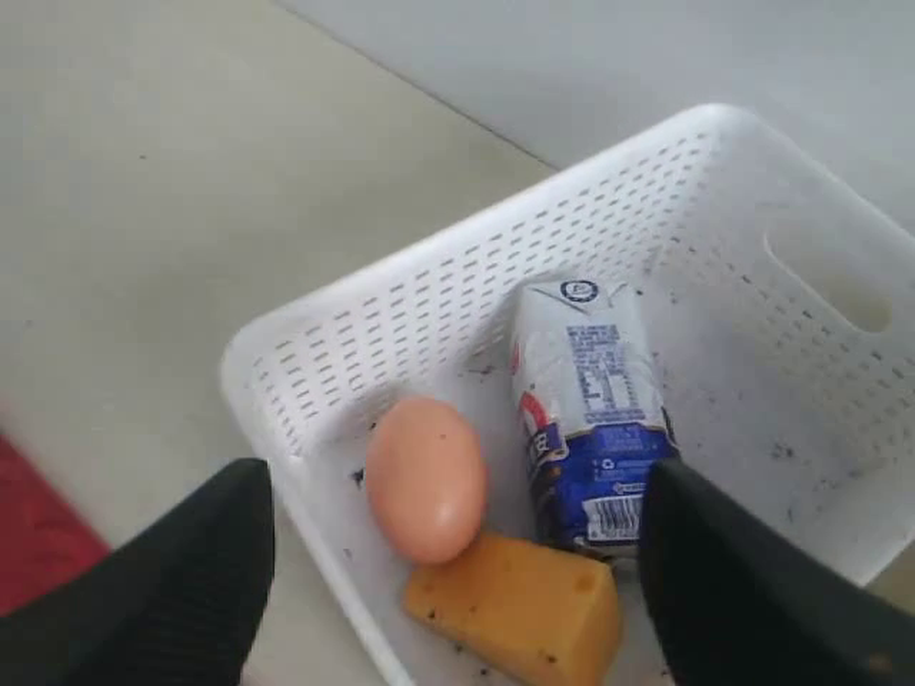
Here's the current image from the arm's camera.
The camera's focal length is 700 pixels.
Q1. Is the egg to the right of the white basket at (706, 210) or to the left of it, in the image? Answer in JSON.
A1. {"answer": "left"}

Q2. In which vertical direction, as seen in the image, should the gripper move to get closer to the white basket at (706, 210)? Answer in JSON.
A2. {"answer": "up"}

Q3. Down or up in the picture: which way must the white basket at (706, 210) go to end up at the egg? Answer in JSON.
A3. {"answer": "down"}

